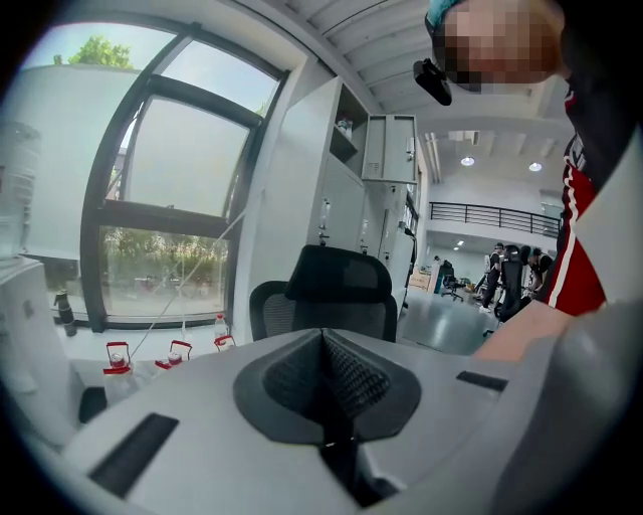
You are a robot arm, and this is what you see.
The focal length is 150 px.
Seen from the camera, the point at [228, 186] lies at a depth of 96 centimeters.
The distance between the lens and the point at [343, 276] is 47 centimeters.
Seen from the camera, of the point at [263, 309] and the point at [284, 167] the further one is the point at [284, 167].
Ranking the point at [188, 230] and the point at [461, 210] by depth, the farther comes out as the point at [461, 210].
Looking through the camera, the point at [373, 312] is about 54 centimeters away.
The straight-line distance between the point at [373, 312] and the point at [263, 309] is 39 centimeters.
Between the point at [343, 276] and the point at [461, 210], the distance is 654 centimeters.
